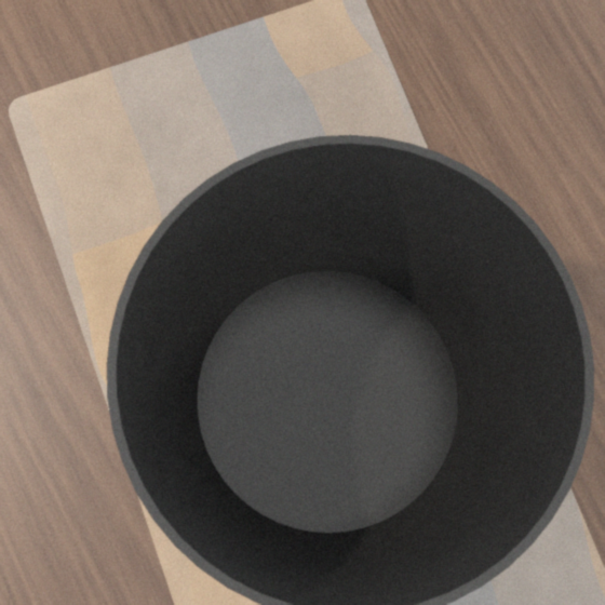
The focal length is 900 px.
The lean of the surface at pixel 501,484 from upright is 7 degrees.
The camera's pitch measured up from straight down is 11 degrees.
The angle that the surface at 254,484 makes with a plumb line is 90 degrees.
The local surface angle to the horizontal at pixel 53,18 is 0 degrees.
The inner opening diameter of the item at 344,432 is 20.9 cm.
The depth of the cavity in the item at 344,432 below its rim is 16.7 cm.
